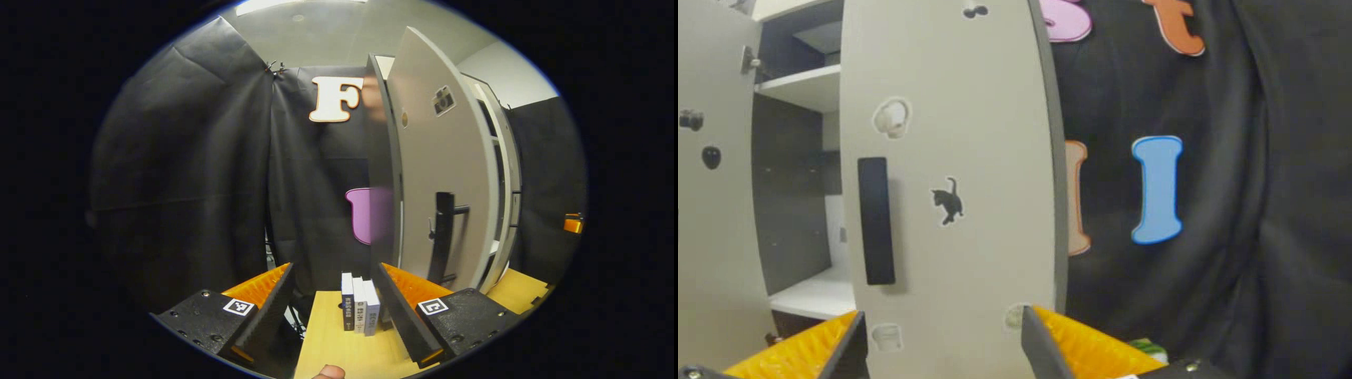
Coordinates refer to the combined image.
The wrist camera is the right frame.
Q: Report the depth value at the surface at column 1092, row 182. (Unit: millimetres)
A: 800 mm, roughly.
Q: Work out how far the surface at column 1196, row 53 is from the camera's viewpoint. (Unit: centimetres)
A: About 79.2 cm.
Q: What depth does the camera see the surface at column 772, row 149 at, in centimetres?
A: Roughly 45.7 cm from the viewpoint.
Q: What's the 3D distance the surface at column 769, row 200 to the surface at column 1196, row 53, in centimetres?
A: approx 116.5 cm
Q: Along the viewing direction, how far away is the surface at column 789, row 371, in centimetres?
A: About 7.4 cm.
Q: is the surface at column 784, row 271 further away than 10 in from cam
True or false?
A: True.
